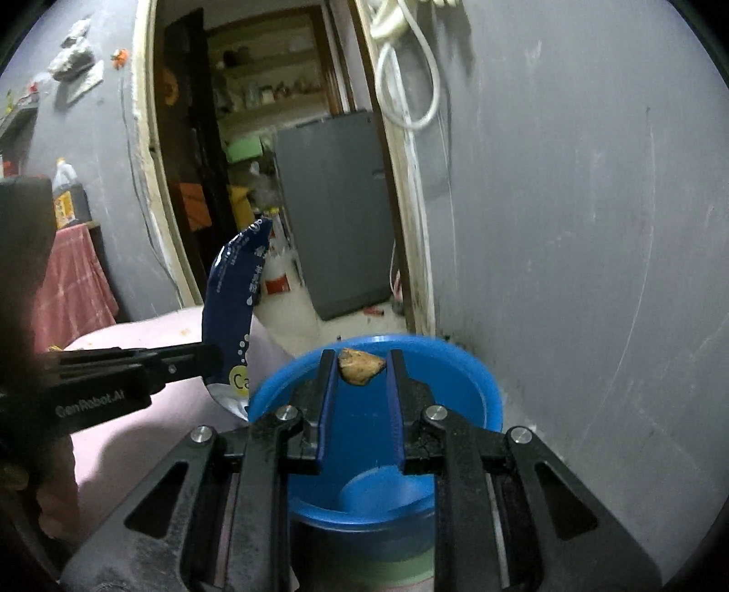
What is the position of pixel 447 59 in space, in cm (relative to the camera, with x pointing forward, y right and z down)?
(50.6, 22.3, -58.4)

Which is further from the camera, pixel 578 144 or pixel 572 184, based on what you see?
pixel 572 184

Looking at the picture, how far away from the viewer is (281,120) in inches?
65.57

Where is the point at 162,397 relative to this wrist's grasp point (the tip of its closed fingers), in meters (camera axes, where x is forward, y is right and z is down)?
(0.048, -0.164, 0.053)

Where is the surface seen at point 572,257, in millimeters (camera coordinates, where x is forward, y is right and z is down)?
(389, 377, -56)

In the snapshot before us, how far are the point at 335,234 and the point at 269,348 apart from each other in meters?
0.83

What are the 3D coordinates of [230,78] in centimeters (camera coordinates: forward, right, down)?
(142.4, -92.6, -152.2)

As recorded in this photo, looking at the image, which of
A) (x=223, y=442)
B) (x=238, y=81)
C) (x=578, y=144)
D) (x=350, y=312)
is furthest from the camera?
(x=238, y=81)

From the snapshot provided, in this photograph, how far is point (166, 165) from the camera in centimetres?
63.1

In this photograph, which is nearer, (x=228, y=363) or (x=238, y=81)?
(x=228, y=363)

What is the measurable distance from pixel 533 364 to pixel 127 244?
1145mm

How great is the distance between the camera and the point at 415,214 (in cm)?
78.2

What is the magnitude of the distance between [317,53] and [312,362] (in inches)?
84.73

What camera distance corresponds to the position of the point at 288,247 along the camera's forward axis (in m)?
1.65

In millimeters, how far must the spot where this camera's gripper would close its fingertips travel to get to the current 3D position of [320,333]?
1102

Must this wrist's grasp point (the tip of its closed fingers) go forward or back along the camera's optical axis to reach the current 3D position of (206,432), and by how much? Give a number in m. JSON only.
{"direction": "back", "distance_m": 0.065}

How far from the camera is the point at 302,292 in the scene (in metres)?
1.63

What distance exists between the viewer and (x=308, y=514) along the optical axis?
0.15 metres

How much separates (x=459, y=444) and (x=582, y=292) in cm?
48.5

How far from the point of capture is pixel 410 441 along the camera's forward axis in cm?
7.1

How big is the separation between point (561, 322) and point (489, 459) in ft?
1.74

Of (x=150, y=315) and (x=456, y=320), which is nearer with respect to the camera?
(x=150, y=315)

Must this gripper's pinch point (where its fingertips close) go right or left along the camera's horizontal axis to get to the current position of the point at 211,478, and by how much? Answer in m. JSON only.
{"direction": "left", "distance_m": 0.040}

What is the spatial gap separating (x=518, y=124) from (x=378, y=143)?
0.73 metres

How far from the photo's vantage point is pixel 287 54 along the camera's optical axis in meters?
1.46

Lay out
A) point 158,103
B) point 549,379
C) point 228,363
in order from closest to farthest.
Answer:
1. point 228,363
2. point 549,379
3. point 158,103

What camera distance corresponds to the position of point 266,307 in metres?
1.55
